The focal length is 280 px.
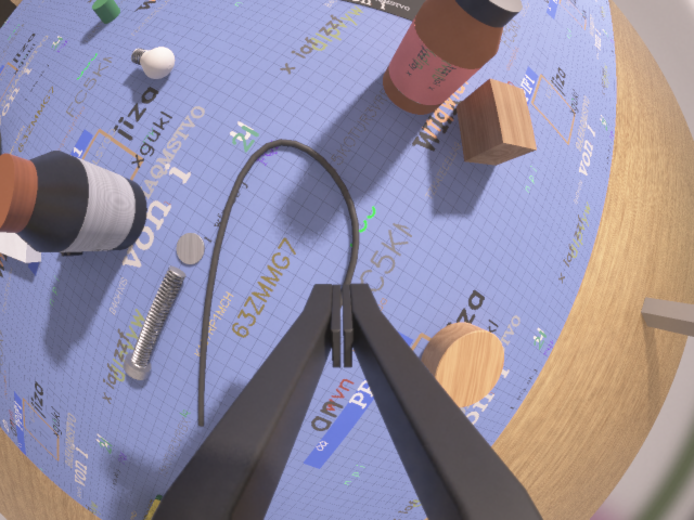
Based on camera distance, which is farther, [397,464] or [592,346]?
[592,346]

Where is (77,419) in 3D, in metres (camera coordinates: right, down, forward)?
(-0.227, 0.135, 0.134)

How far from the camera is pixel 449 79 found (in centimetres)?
12.2

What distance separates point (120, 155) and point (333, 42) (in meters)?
0.164

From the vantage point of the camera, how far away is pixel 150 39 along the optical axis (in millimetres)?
133

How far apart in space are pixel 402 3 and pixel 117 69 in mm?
232

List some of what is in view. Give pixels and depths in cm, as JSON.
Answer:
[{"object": "bolt", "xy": [153, 325], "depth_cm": 13.5}, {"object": "coin", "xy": [190, 248], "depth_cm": 14.8}, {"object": "bulb", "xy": [154, 61], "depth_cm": 11.8}, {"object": "block", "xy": [496, 124], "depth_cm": 13.6}, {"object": "cylinder", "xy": [464, 362], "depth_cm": 15.6}, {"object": "bottle", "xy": [68, 204], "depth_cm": 7.5}]

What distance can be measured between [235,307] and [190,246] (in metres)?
0.045

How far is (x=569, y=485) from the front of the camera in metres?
1.187

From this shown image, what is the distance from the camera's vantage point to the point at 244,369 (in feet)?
0.517

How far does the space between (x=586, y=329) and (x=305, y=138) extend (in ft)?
5.160

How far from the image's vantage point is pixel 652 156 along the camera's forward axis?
3.920ft

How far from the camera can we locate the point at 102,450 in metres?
0.138

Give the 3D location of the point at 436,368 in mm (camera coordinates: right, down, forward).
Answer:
(53, 64, 154)

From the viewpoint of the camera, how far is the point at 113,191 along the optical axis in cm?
10.7

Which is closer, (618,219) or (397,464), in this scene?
(397,464)

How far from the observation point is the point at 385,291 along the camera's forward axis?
170mm

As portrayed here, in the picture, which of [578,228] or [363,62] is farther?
[578,228]
